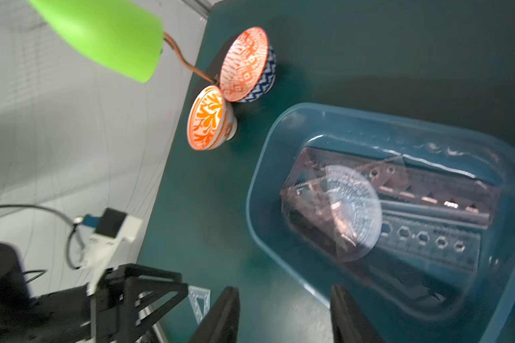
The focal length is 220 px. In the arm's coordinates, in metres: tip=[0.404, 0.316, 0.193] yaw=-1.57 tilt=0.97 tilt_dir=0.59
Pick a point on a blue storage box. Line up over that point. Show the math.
Blue storage box: pixel (440, 328)
Going straight down, the gripper lands at: (278, 303)
Error right in the picture: about 0.039 m
Error up in the picture: about -0.040 m
Picture right, in the arm's axes = (cos(yaw), sin(yaw)) = (cos(-1.57), sin(-1.57)) = (0.001, -1.000)
Picture up, in the arm's axes = (-sin(yaw), cos(yaw)) = (1.000, 0.001)
Move = error right * picture right + error up * picture up = 0.039 * (0.001, -1.000) + (-0.040) * (1.000, 0.001) = (-0.040, -0.039) m
Goal = tip + move = (0.404, 0.316) + (-0.040, -0.039) = (0.364, 0.277) m
Distance to move = sqrt((-0.040)^2 + (-0.039)^2) = 0.056 m
Lined up before the move (within 0.02 m)? 0.056 >= 0.02, so no
